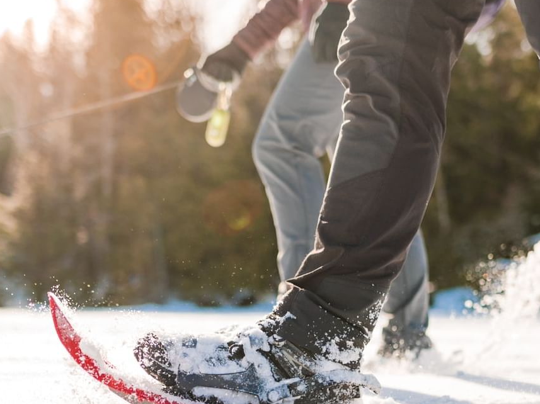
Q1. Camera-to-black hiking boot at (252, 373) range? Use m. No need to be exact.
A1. 1.04 m

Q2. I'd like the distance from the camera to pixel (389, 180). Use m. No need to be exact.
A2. 1.08 m

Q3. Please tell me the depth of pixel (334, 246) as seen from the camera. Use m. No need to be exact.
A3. 1.08 m

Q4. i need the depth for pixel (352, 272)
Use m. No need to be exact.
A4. 1.08 m

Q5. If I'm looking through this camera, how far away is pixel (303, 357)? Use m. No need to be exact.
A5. 1.05 m

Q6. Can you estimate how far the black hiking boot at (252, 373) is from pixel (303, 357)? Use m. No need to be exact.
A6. 0.07 m

